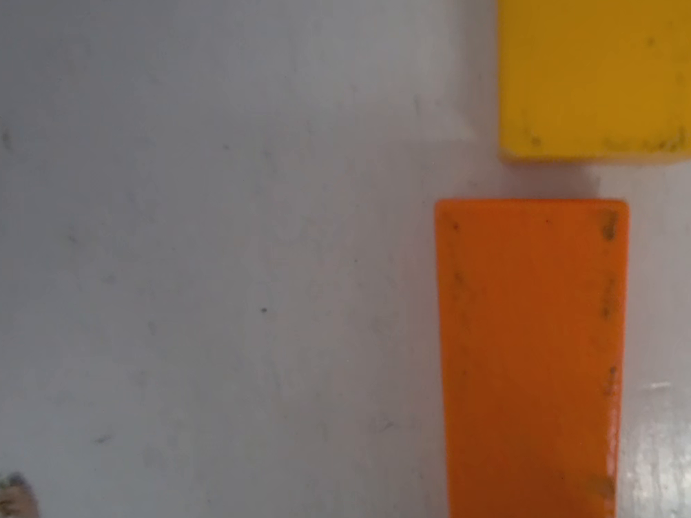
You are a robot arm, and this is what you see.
[INFO] excess range of the point at 335,420 relative to the point at 663,107: 36 mm.
[INFO] range to the point at 624,74: 57 mm.
[INFO] the point at 624,74 ↔ the point at 663,107 distance: 7 mm.
[INFO] sensor-to-point at 611,513 distance: 60 mm.
[INFO] depth at the point at 342,472: 93 mm.
[INFO] lens-to-point at 235,129 distance: 88 mm.
[INFO] the point at 229,446 camera range: 98 mm.
